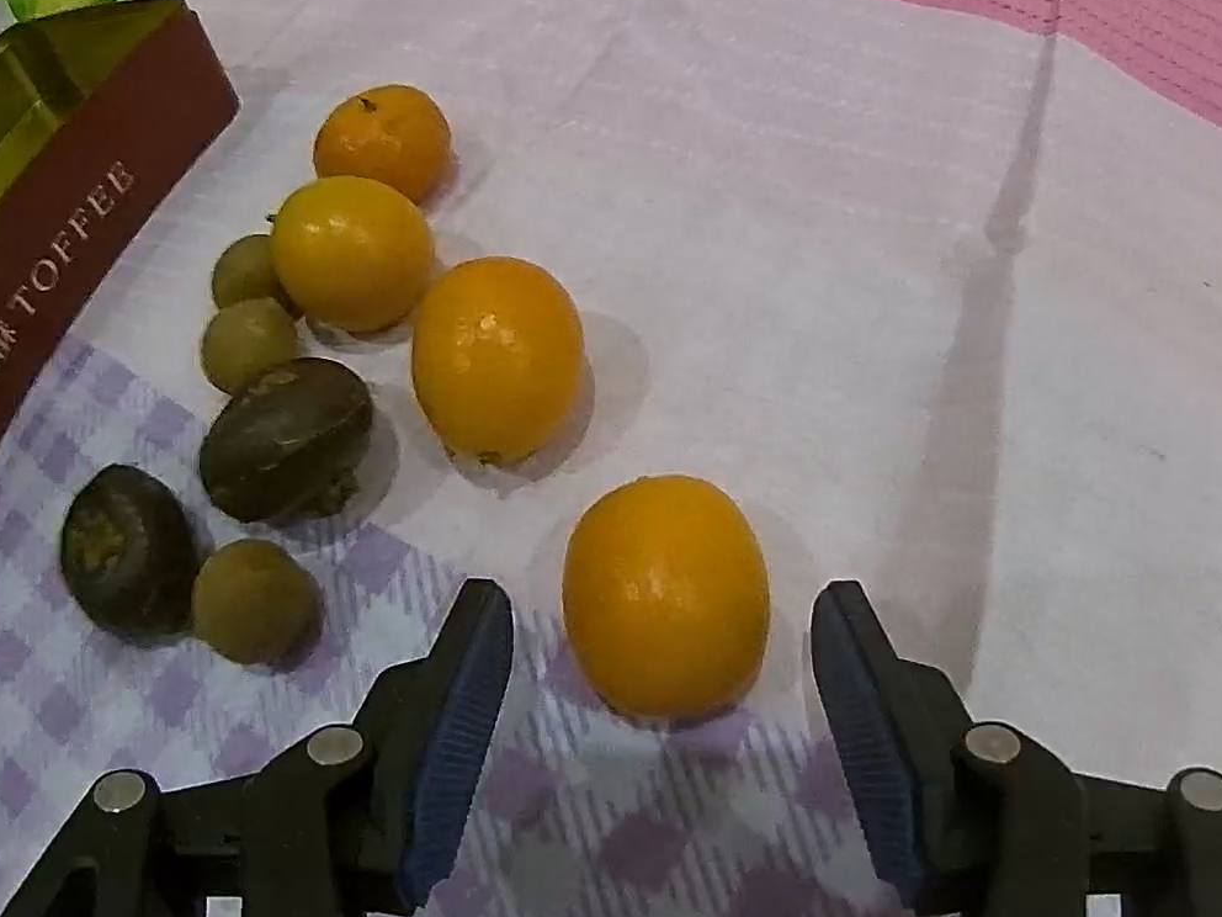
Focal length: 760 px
> When the orange at (664,588) is moved to the tray at (12,319), does it go right or left in the photo?
left
> Does the orange at (664,588) measure more than 0.05 meters in width?
nope
> To end up at the tray at (12,319), does the orange at (664,588) have to move farther from the camera or closer to it?
farther
> quick one: in the image, would the orange at (664,588) go down or up to get to the tray at (12,319)?
up
